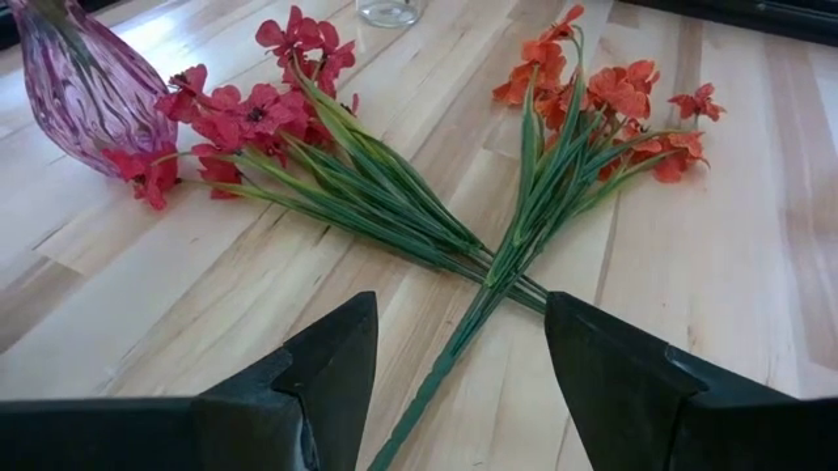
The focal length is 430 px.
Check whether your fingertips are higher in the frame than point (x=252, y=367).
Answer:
yes
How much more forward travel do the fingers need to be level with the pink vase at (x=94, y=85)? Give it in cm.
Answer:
11.4 cm
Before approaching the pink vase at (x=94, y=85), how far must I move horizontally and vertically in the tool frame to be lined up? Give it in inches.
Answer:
left by 6.5 in; up by 2.2 in
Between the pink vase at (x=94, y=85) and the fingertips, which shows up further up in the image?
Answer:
the pink vase at (x=94, y=85)
